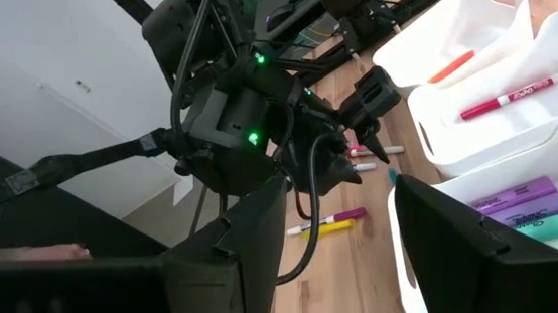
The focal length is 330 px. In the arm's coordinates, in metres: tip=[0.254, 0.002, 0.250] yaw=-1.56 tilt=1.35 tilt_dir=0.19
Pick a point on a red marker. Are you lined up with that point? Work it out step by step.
Red marker: at (519, 93)
Spot straight below the gripper: below the picture
Offset right in the picture ≈ 0.117 m
Offset up in the picture ≈ 0.271 m
Picture right, in the arm's axes = (cos(yaw), sin(yaw)) = (cos(-1.56), sin(-1.56)) = (0.011, -1.000)
Picture up, in the arm's axes = (-sin(yaw), cos(yaw)) = (1.000, 0.011)
Move = offset right × picture right + offset up × picture up = 0.117 × (0.011, -1.000) + 0.271 × (1.000, 0.011) = (0.272, -0.114) m
Goal = tip + move = (0.254, 0.002) + (0.272, -0.114) = (0.526, -0.112) m
Distance to move = √(0.272² + (-0.114)²) = 0.295 m
Lined up (within 0.02 m)? 0.295 ≥ 0.02, so no
